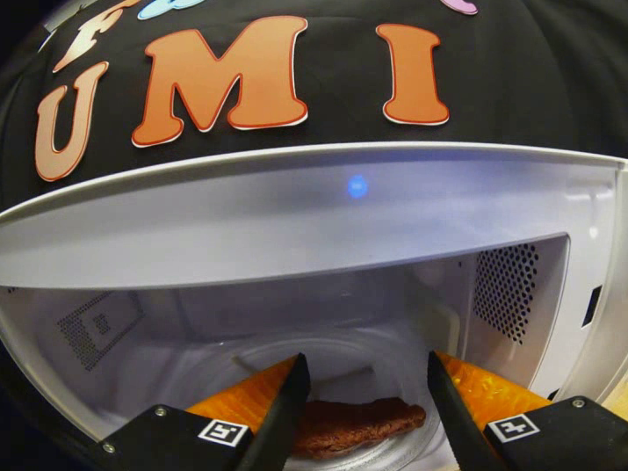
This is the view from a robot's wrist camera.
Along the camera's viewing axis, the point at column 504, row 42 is 45.2 cm out.
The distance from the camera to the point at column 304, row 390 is 13.1 cm.
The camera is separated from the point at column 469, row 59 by 46.3 cm.
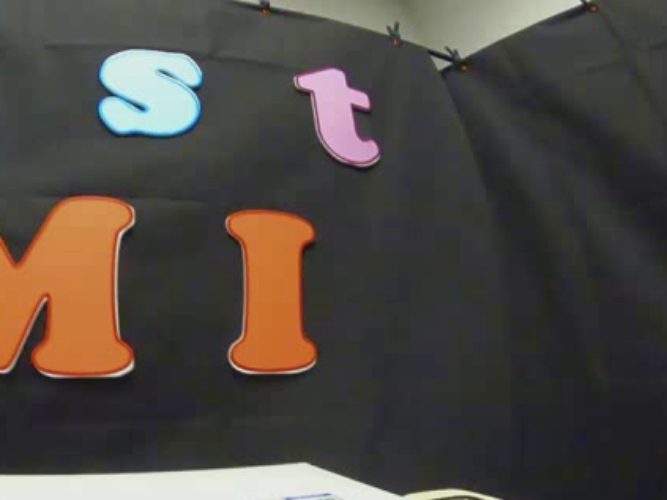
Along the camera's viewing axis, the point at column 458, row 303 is 97.0 cm out.
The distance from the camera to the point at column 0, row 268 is 61.9 cm.
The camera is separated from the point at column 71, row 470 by 57.1 cm.
